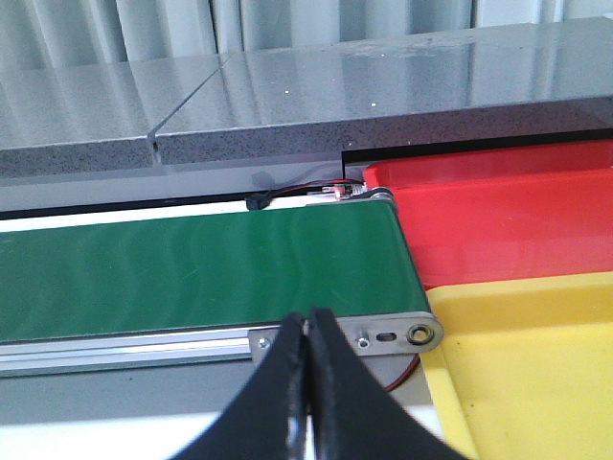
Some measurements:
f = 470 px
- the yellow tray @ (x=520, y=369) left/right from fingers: right: 0.141 meters
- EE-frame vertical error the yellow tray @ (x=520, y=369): down: 0.136 meters
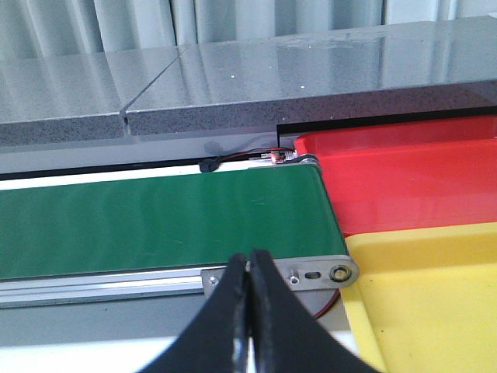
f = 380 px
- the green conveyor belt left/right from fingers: left: 0.062 meters
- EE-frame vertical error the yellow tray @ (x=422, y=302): down: 0.138 meters
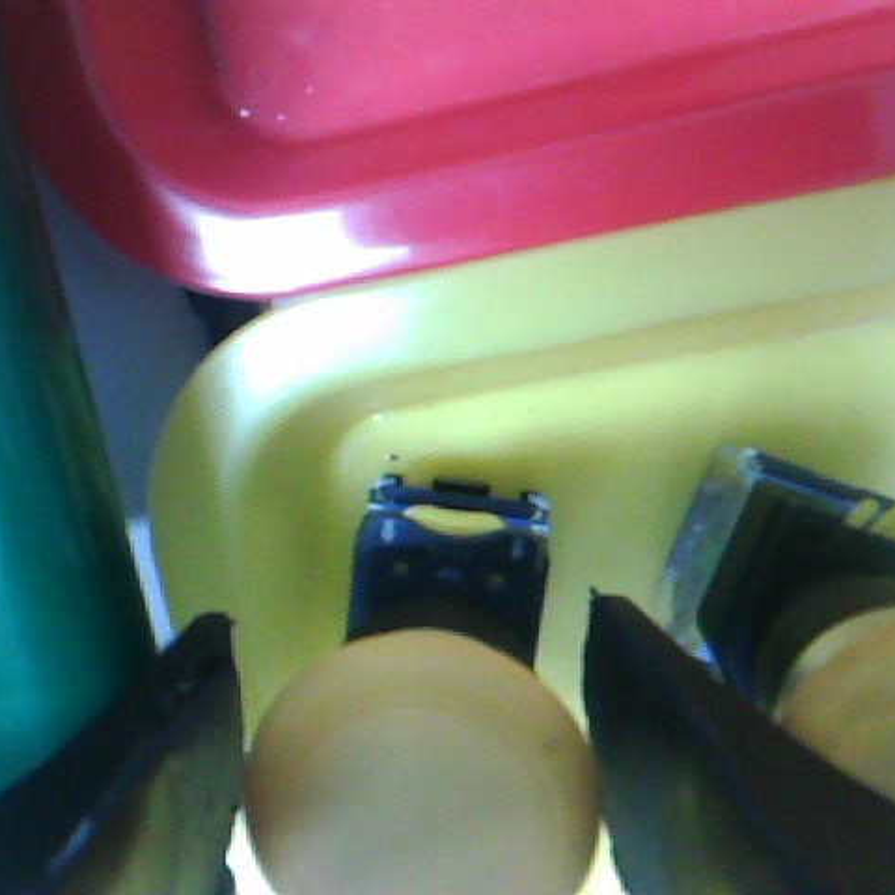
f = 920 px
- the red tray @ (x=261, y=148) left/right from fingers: left: 0.027 meters
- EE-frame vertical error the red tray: up: 0.060 meters
